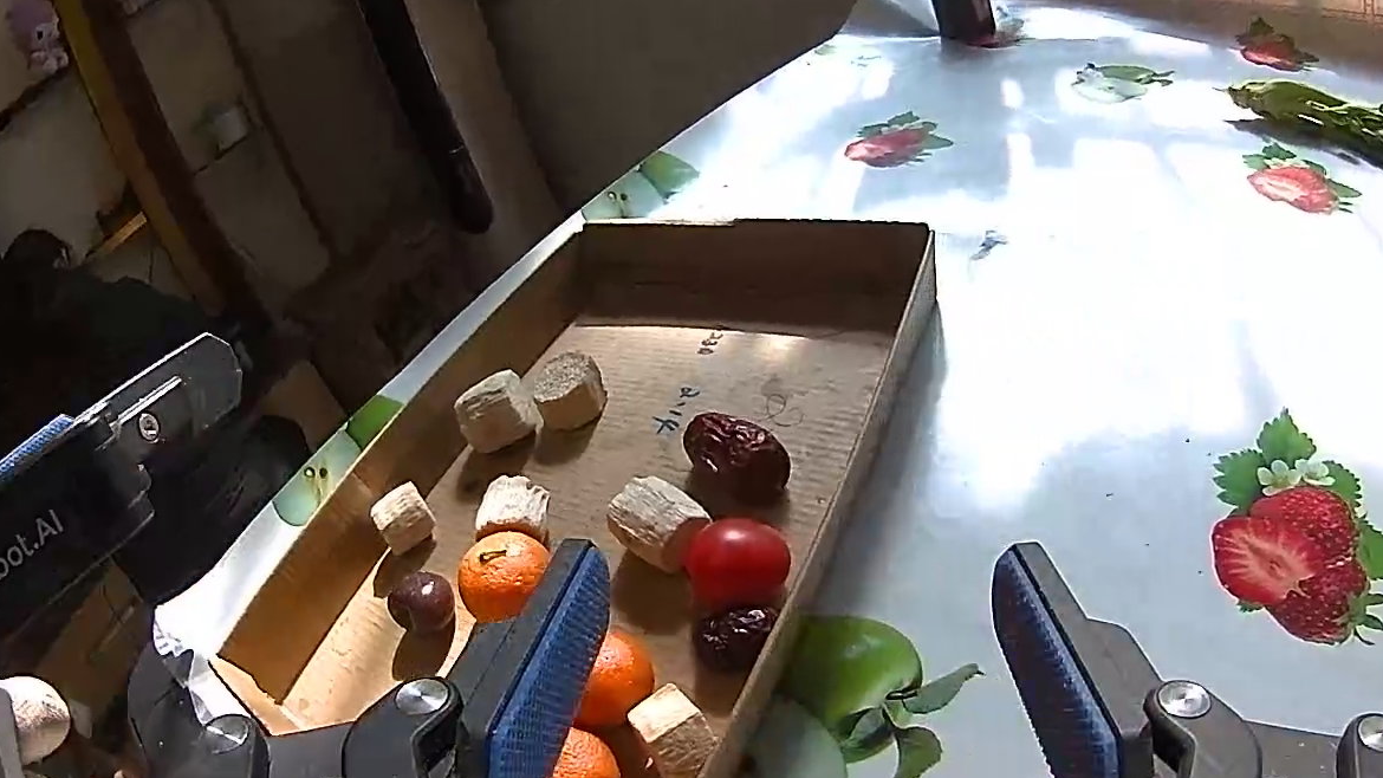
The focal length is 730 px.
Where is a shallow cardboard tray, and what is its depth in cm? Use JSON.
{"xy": [792, 326], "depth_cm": 33.7}
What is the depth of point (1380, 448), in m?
0.20
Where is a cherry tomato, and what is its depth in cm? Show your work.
Position in the image: (739, 561)
Opposite edges: (686, 570), (790, 554)
Apparent span = sqrt((790 - 686)^2 + (570 - 554)^2) = 105 px
Actual span: about 3.3 cm
Distance = focal length * actual span / apparent span = 730 * 3.3 / 105 = 22.9 cm
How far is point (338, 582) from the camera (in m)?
0.26
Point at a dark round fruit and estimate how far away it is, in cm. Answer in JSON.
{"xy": [726, 641], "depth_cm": 20.3}
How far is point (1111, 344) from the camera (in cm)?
28.4
